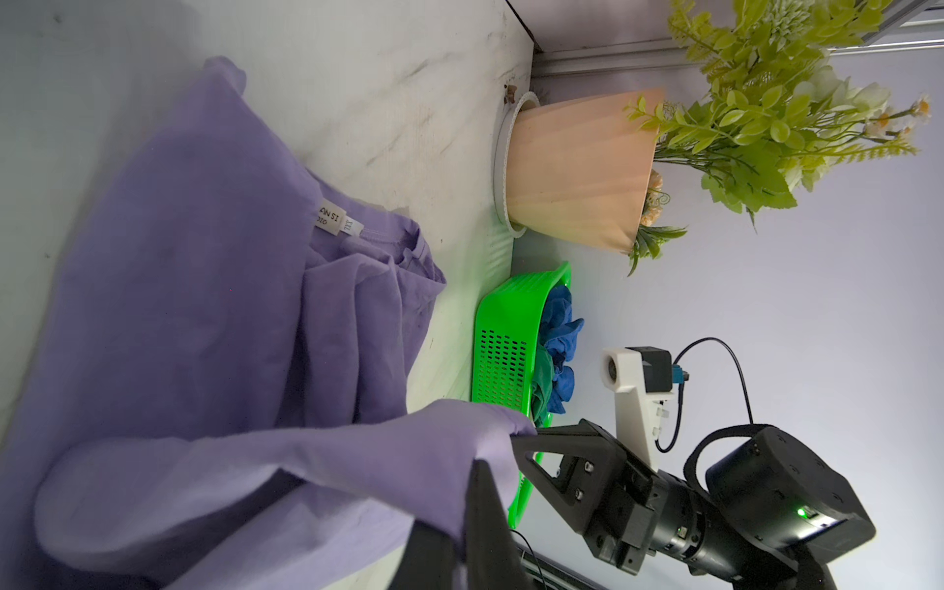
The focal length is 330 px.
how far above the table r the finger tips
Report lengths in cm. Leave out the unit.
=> 14.2
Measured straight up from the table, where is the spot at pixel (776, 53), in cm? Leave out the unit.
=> 26.9
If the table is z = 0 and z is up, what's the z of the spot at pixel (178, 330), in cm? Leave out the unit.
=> 1.6
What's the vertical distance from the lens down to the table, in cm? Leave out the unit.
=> 17.1
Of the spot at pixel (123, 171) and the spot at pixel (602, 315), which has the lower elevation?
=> spot at pixel (123, 171)
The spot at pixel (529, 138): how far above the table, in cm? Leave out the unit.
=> 3.8
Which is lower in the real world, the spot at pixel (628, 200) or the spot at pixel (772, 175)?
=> spot at pixel (628, 200)
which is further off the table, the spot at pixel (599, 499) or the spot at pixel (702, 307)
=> spot at pixel (702, 307)
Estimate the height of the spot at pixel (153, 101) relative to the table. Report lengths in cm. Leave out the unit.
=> 0.0
